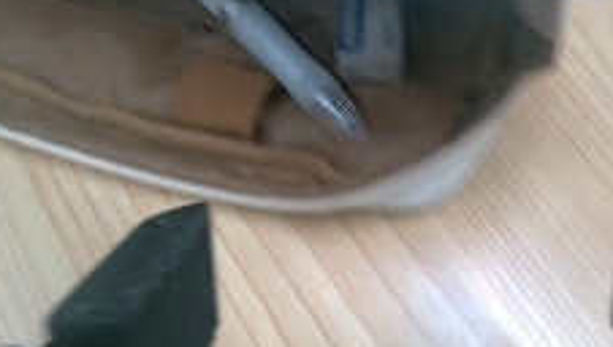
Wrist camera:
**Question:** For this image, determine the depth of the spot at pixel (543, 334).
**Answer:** About 13.5cm.

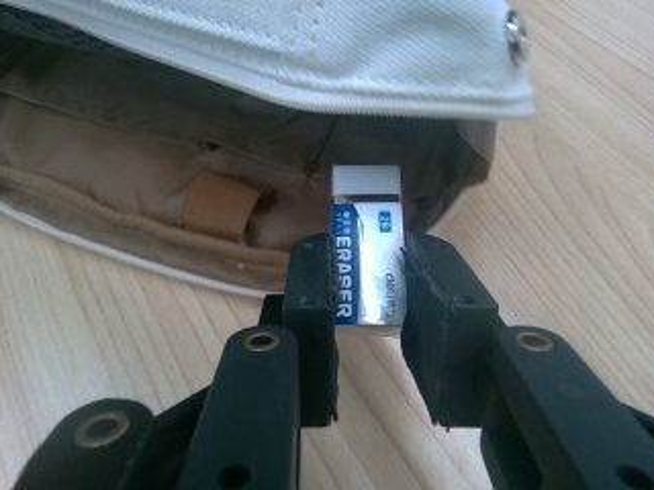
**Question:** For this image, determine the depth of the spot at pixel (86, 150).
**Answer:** About 18.5cm.

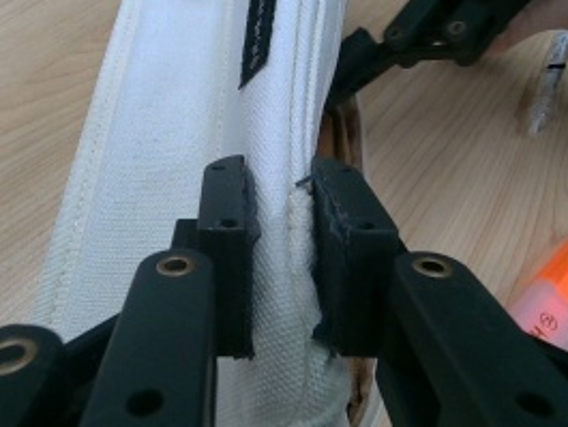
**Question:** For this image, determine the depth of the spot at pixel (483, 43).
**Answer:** About 17.4cm.

